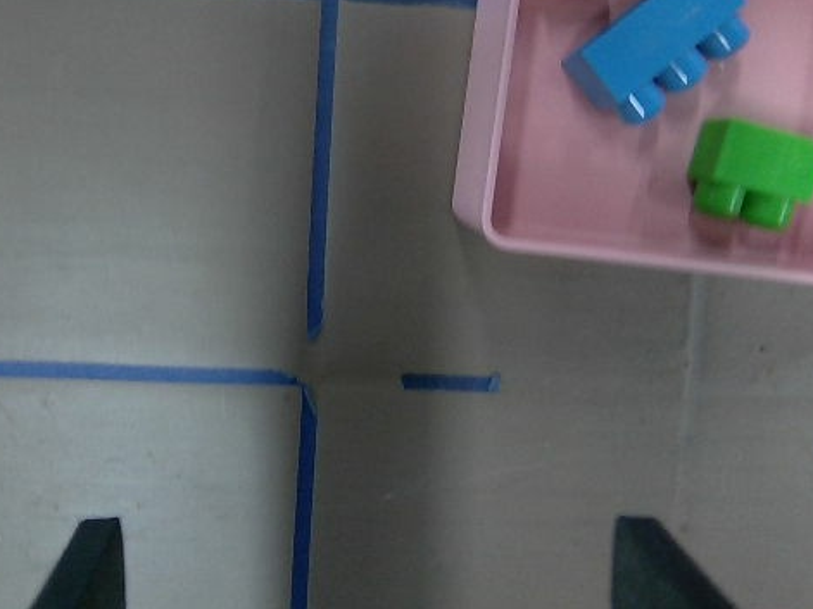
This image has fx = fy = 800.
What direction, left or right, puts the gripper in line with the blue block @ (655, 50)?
The blue block @ (655, 50)? right.
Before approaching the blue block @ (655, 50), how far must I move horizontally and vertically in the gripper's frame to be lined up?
You'd move 0.179 m to the right and 0.132 m up.
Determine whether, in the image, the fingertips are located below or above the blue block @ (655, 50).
The fingertips appear below the blue block @ (655, 50) in the image.
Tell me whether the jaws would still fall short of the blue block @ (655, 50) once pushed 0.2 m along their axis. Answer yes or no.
Yes
